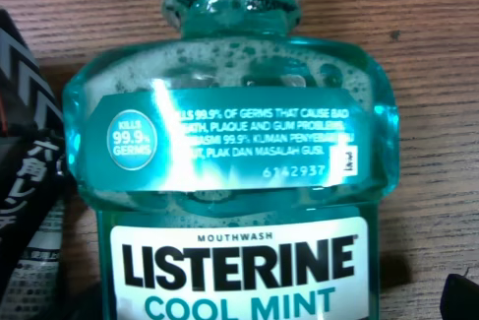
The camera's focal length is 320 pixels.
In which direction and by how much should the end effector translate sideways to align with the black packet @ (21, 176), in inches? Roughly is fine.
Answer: 3 to the left
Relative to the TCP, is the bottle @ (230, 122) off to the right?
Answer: nope
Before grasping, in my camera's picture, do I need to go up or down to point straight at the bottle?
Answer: up
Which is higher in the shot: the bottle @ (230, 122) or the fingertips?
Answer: the bottle @ (230, 122)
